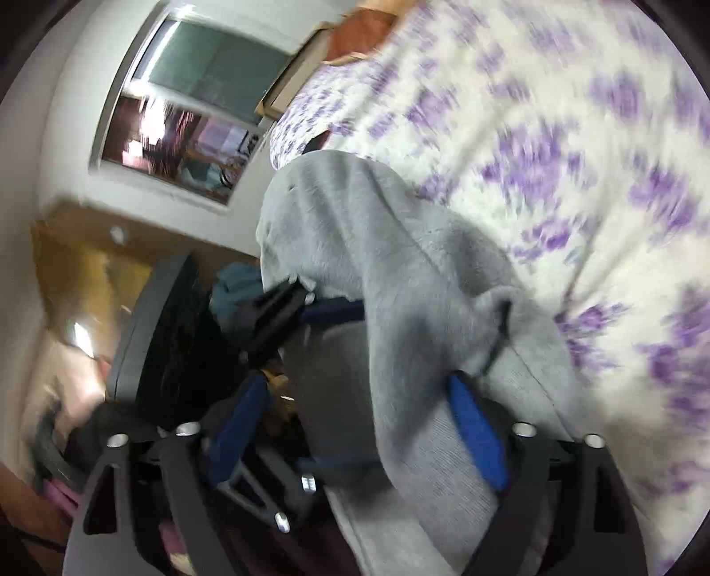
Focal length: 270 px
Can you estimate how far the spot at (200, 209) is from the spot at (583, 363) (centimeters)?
195.2
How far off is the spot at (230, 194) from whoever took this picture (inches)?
65.7
